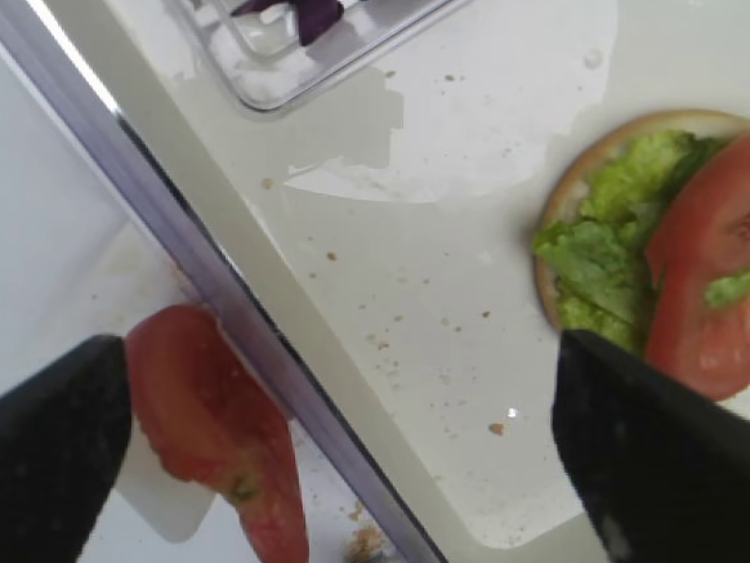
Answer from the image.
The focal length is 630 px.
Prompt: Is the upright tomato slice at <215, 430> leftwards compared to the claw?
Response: yes

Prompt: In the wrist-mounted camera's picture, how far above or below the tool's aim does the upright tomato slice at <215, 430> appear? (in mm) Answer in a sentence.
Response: The vertical component of the upright tomato slice at <215, 430>'s offset from the gripper axis, in the wrist image, is 43 millimeters down.

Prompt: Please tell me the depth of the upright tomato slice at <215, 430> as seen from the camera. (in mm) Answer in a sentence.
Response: Seen from the camera, the upright tomato slice at <215, 430> lies at a depth of 172 millimeters.

